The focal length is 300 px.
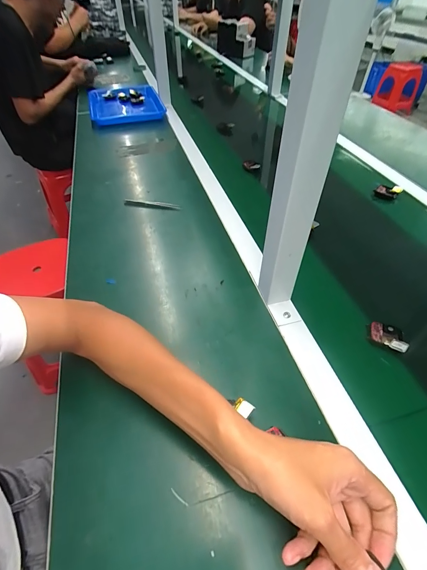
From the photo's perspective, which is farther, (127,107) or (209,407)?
(127,107)

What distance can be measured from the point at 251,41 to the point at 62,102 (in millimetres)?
1104

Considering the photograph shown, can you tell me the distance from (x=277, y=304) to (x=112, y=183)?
1.619 ft

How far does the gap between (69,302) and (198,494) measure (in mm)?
253

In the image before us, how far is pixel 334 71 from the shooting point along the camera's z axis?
0.238m

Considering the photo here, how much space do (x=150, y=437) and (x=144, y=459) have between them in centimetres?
2.1

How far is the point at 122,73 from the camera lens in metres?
1.301

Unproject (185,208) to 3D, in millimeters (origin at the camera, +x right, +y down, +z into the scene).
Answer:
(-60, -165, 634)

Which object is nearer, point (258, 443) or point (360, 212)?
point (258, 443)

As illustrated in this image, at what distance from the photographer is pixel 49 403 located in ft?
3.477

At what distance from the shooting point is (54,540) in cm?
27.4

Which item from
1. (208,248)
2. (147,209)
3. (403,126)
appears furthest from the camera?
(403,126)

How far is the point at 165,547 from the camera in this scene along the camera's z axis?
270 millimetres

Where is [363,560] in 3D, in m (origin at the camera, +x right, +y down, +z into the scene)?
(0.108, 0.198, 0.213)

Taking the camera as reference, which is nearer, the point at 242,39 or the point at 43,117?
the point at 43,117

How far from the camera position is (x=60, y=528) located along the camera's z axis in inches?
10.97

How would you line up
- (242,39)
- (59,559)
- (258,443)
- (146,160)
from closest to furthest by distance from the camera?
(258,443) < (59,559) < (146,160) < (242,39)

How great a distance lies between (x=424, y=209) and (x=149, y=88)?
1.006m

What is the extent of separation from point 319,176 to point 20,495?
1.948 feet

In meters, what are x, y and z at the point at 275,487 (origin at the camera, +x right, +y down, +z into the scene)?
(0.046, 0.151, 0.221)

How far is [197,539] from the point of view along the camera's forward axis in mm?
273

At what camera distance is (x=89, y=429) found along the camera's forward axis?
327mm

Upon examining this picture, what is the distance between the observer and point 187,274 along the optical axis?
1.654 ft
